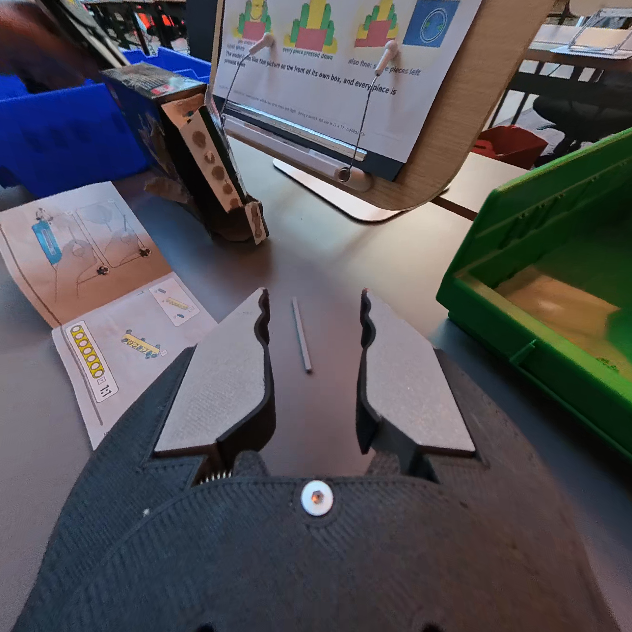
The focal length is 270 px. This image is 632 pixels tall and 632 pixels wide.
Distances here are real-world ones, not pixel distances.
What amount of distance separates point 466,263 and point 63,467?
0.916 ft

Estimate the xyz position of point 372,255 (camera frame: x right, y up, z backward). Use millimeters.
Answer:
(57, 61, -270)

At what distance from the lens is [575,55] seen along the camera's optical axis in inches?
35.70

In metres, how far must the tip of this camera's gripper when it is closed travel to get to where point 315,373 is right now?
0.067

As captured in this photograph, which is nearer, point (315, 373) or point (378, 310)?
point (378, 310)

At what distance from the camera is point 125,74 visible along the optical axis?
240 mm

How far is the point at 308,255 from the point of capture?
0.272 meters

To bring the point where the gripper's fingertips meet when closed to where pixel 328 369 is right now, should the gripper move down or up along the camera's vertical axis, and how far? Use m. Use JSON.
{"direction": "down", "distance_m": 0.053}

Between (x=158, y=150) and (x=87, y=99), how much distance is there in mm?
140

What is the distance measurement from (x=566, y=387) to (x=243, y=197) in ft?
0.881

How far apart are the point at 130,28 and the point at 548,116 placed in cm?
616.2

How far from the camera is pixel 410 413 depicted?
2.77 inches

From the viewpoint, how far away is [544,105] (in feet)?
4.481

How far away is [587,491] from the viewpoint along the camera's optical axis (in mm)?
144

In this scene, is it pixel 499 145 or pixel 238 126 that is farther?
pixel 499 145

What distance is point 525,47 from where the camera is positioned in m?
0.159

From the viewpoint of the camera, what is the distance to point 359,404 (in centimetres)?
7.7

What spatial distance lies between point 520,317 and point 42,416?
1.005ft

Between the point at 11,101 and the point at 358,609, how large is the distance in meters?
0.474

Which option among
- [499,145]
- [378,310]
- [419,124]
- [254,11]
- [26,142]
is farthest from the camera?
[499,145]

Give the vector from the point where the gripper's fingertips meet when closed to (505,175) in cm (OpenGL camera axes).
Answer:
(26.7, 18.4, -22.0)

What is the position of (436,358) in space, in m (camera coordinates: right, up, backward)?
(0.040, -0.014, -0.089)

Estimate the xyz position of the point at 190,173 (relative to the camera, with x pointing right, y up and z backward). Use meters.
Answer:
(-0.115, 0.131, -0.244)

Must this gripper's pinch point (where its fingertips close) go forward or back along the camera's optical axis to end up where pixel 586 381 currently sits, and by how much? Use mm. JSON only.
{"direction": "back", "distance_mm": 18}

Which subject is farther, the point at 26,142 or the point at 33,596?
the point at 26,142

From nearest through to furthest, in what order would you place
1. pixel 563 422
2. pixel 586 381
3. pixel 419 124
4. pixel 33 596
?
pixel 33 596 < pixel 586 381 < pixel 563 422 < pixel 419 124

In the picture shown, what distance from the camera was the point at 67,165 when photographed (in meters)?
0.331
